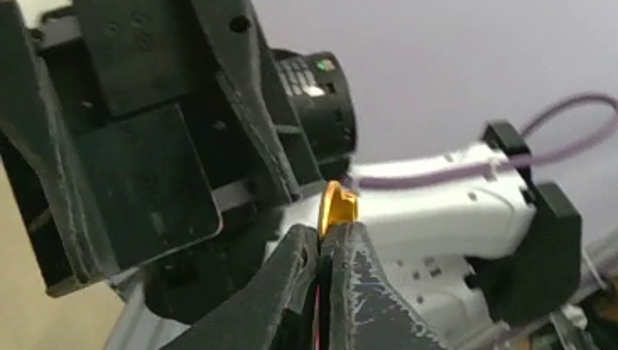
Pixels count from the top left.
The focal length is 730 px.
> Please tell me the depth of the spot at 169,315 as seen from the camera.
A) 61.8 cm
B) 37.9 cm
B)
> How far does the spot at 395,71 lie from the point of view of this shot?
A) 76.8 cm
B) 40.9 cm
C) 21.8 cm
A)
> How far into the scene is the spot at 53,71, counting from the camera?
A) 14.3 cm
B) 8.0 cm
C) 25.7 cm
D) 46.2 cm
C)
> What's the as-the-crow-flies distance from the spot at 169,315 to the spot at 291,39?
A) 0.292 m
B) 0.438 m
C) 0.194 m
B)
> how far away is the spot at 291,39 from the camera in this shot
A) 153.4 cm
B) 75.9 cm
B)
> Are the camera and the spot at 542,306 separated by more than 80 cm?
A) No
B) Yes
A)
